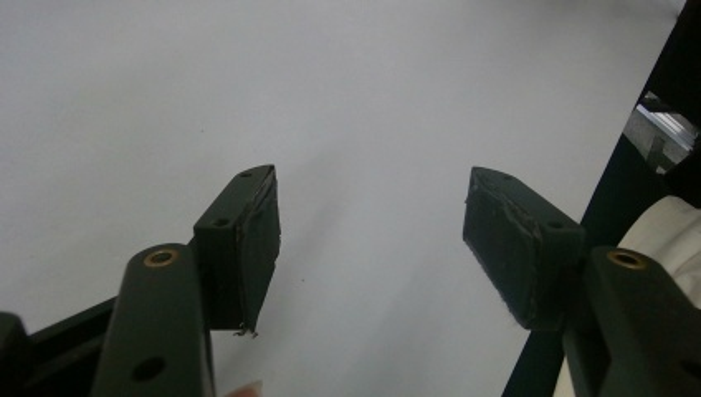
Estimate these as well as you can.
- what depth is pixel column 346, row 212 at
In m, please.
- 0.167 m
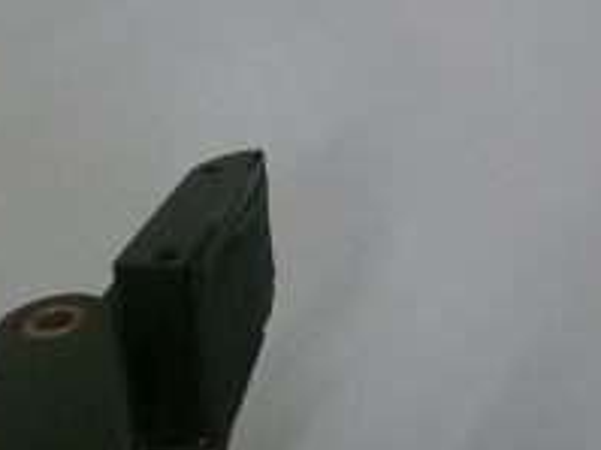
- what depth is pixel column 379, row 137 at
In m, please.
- 0.184 m
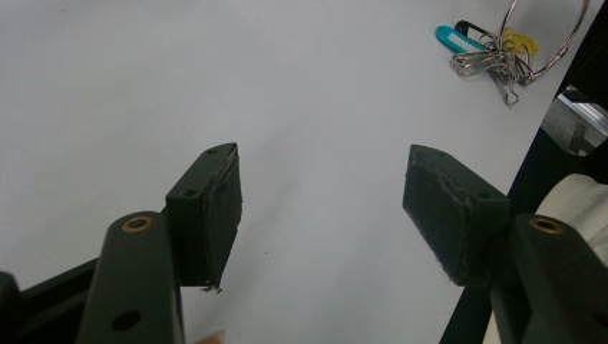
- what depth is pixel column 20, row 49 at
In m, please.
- 0.157 m
